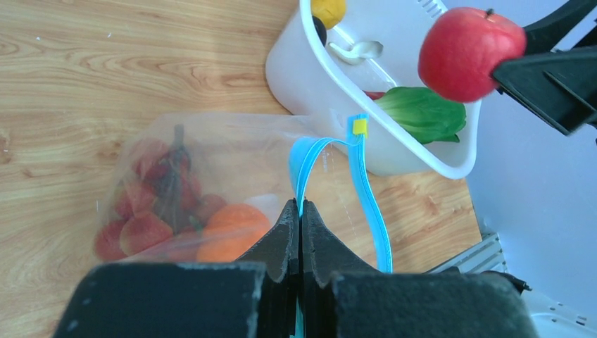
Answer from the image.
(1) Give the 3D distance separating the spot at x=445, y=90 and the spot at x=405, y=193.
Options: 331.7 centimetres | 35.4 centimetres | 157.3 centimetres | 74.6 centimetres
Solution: 35.4 centimetres
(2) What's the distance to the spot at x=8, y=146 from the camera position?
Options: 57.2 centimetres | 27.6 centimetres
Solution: 27.6 centimetres
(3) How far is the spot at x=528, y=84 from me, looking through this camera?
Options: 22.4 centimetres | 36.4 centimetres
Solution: 22.4 centimetres
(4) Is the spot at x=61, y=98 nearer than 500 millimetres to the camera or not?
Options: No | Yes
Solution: Yes
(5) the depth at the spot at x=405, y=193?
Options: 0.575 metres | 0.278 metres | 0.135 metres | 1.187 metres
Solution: 0.575 metres
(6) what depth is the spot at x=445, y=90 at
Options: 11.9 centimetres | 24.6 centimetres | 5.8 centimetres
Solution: 24.6 centimetres
